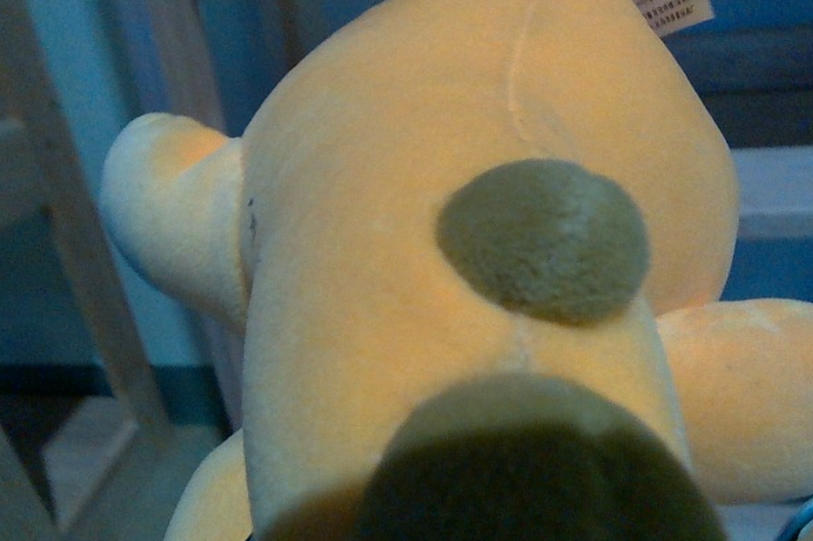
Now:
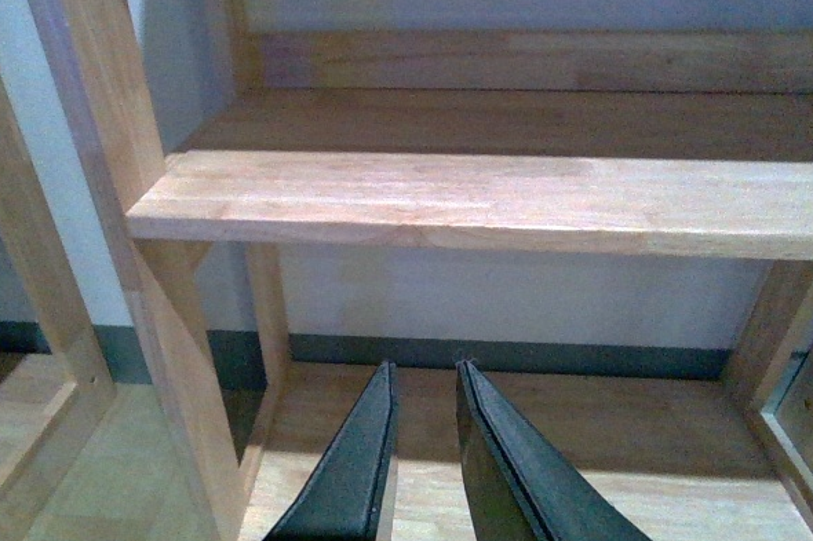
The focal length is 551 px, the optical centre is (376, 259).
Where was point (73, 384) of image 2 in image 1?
[132, 424]
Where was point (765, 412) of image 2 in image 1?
out of view
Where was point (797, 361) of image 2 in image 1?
out of view
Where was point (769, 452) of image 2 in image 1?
out of view
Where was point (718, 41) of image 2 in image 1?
[780, 37]
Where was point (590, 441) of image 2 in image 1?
hidden
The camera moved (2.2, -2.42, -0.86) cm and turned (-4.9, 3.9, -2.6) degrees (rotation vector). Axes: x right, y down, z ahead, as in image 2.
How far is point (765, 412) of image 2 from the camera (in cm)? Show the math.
Match in image 1: out of view, so can't triangulate
Estimated depth ≈ 66.8 cm
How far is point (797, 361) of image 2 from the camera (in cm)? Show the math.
Match in image 1: out of view, so can't triangulate
Estimated depth ≈ 65.2 cm
